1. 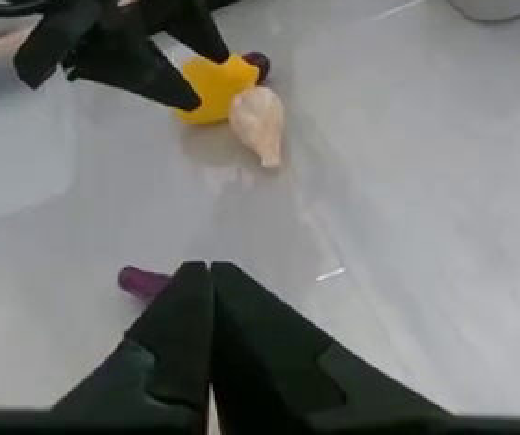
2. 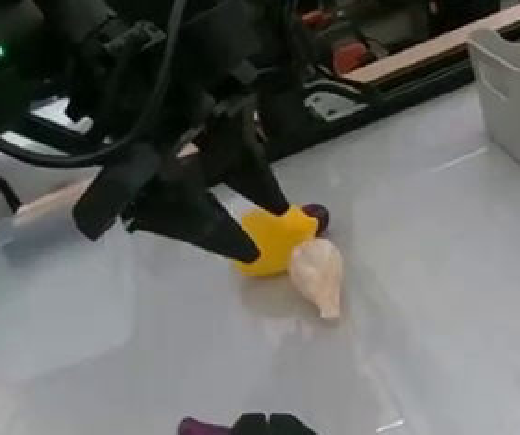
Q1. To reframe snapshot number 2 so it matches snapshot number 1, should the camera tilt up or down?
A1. Down

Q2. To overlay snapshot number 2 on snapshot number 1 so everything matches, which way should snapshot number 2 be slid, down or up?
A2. Up

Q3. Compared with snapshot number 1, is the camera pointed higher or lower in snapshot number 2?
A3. Higher

